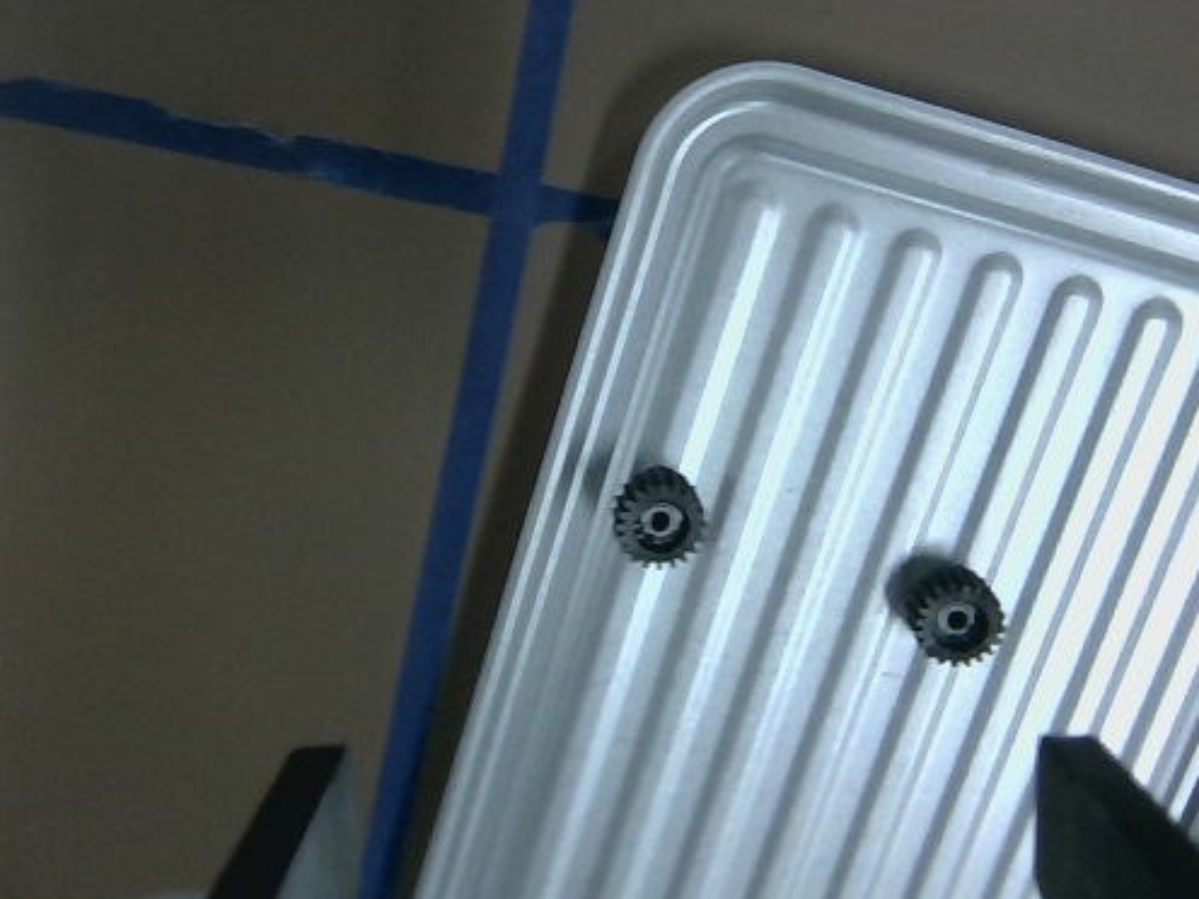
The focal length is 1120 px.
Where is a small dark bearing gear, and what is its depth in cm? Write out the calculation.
Location: (661, 520)
Opposite edges: (659, 467), (659, 564)
Apparent span = 564 - 467 = 97 px
Actual span ≈ 2.2 cm
Depth = focal length * actual span / apparent span = 1120 * 2.2 / 97 = 25.4 cm
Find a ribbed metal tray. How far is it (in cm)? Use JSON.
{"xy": [907, 327], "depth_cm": 26.5}
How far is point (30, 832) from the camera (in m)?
0.288
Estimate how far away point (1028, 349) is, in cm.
26.6
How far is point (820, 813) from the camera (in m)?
0.289
